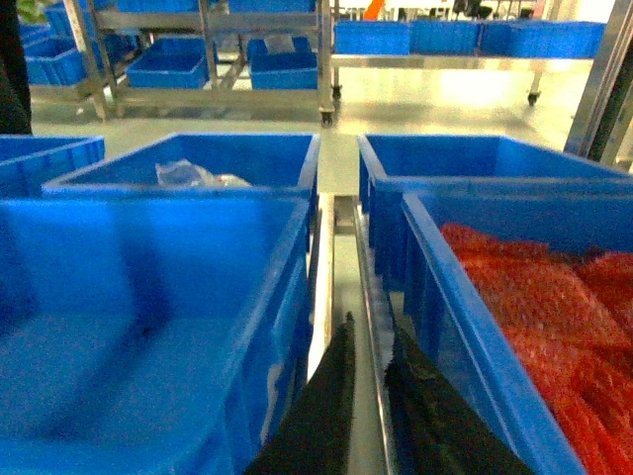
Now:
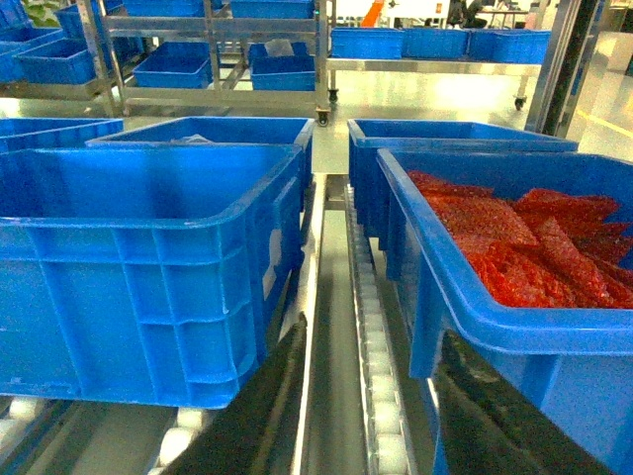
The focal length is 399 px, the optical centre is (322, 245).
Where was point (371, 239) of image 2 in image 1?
[392, 295]
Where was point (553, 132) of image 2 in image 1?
[601, 154]
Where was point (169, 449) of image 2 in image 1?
out of view
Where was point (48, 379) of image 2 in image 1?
out of view
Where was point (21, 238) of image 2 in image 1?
out of view
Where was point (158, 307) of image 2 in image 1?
out of view
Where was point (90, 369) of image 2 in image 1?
out of view
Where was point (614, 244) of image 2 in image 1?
out of view
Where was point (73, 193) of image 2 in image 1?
[27, 253]
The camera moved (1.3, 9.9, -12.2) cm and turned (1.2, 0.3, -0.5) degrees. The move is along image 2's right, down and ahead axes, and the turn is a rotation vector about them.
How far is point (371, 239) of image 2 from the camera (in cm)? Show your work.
Same point in image 1: (392, 295)
Lens distortion: small
Corrected for the turn = (392, 295) rotated by (-1.2, -0.3, 0.5) degrees = (390, 304)
Disparity in y = 304 - 239 = 65 px
Pixels from centre = 304 - 245 = 59 px
Depth = (focal length * move down - pixels from centre * move ahead) / disparity = (399 * 9.9 - 59 * (-12.2)) / 65 = (3950.1 - (-719.8)) / 65 = 4669.9 / 65 = 71.8 cm
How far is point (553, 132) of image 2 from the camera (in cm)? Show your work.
Same point in image 1: (601, 154)
Lens distortion: small
Corrected for the turn = (601, 154) rotated by (-1.2, -0.3, 0.5) degrees = (597, 165)
Disparity in x = 597 - 553 = 44 px
Pixels from centre = 597 - 322 = 275 px
Depth = (focal length * move right - pixels from centre * move ahead) / disparity = (399 * 1.3 - 275 * (-12.2)) / 44 = (518.7 - (-3355)) / 44 = 3873.7 / 44 = 88.0 cm
